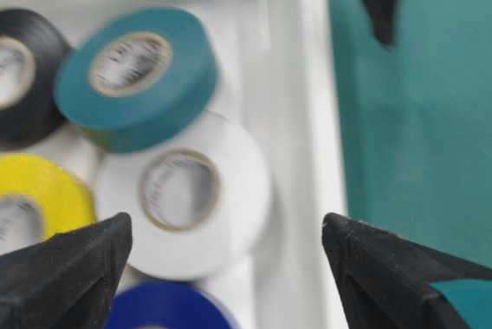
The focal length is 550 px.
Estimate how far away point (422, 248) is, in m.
0.125
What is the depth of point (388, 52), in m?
0.252
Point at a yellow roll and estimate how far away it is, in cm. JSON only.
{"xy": [19, 187], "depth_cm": 25.6}
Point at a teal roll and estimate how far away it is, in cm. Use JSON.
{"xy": [140, 80], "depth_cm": 23.3}
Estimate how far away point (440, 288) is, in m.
0.099
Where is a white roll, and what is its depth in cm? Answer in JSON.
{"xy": [194, 193], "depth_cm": 25.3}
